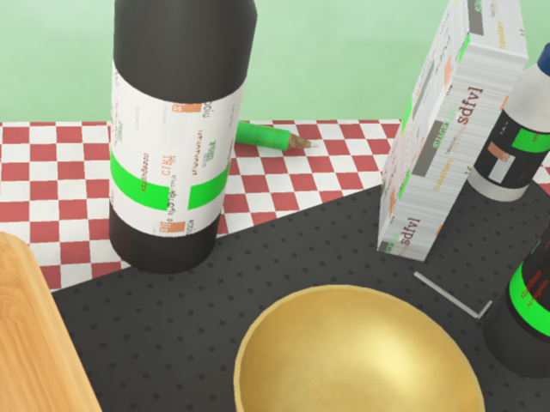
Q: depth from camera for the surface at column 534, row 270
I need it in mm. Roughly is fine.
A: 457
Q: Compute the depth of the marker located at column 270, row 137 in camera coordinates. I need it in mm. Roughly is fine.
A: 600
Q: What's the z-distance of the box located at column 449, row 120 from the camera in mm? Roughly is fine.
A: 460
